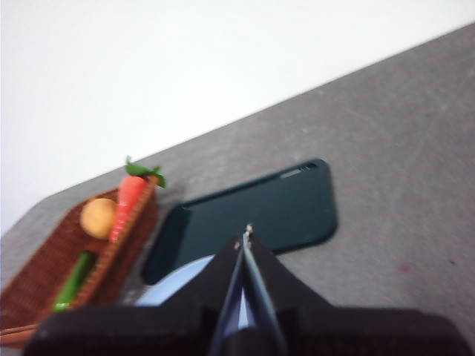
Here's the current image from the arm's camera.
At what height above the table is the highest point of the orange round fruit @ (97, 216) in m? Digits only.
0.075

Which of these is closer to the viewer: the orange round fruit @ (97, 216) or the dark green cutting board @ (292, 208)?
dark green cutting board

